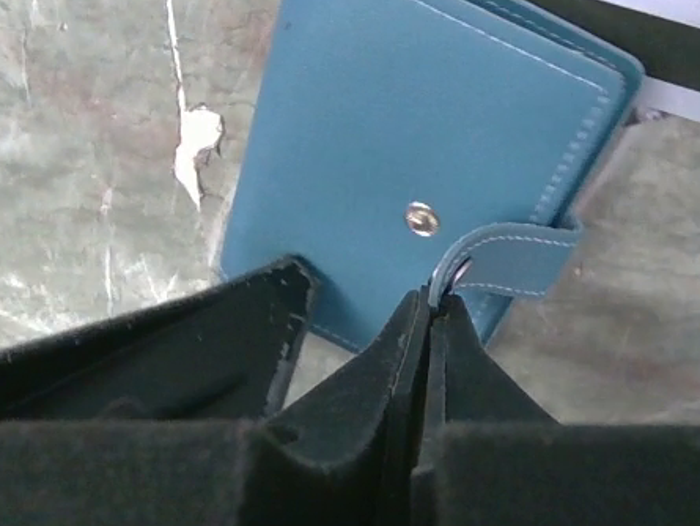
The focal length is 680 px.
point 389,151 depth ... 15.5 centimetres
distance from camera to point 38,79 ... 20.7 centimetres
range to point 192,339 ... 16.4 centimetres
